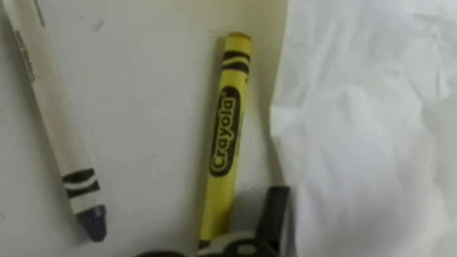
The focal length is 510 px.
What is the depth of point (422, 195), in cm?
19.5
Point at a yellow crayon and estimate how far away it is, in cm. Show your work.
Position in the image: (237, 47)
Edge pixels: (214, 238), (239, 33)
Apparent size = sqrt((239 - 214)^2 + (238 - 33)^2) = 207 px
Real size: about 6.6 cm
Distance = focal length * real size / apparent size = 510 * 6.6 / 207 = 16.3 cm
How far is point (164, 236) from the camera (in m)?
0.15
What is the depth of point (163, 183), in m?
0.15
